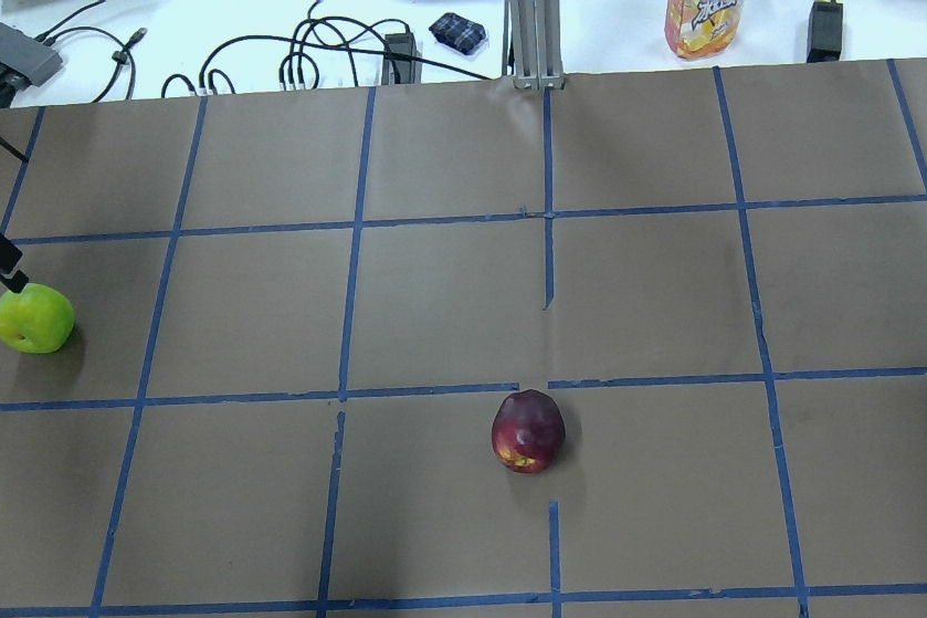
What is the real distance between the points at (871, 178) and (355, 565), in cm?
78.3
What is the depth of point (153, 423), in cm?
89.3
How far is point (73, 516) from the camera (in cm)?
85.3
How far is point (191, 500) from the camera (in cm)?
85.1
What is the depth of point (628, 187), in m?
0.991
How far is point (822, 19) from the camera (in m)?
1.177
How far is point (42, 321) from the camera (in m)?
0.880
